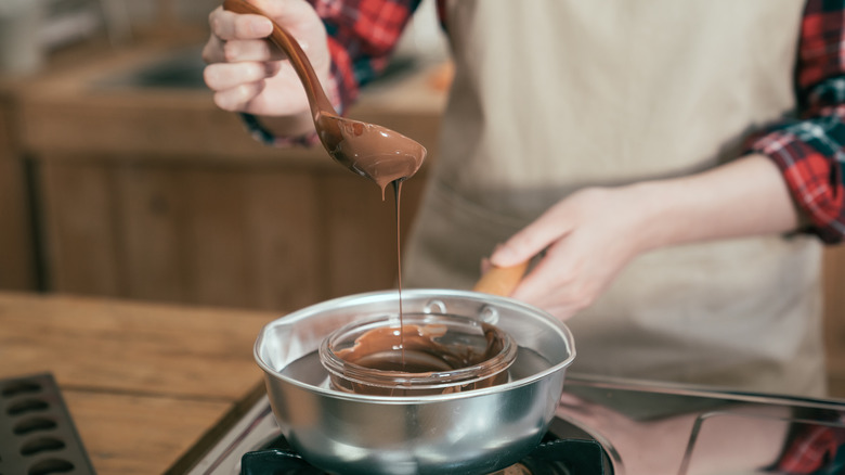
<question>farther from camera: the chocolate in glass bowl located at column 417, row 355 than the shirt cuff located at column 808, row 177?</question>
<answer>no</answer>
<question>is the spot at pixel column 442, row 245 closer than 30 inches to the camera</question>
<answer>no</answer>
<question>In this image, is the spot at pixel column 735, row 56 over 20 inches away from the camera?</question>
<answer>yes</answer>
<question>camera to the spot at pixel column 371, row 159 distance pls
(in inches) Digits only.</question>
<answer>31.1</answer>
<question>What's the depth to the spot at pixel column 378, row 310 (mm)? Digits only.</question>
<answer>789</answer>
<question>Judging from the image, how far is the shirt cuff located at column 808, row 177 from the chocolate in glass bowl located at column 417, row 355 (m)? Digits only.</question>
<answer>0.373</answer>
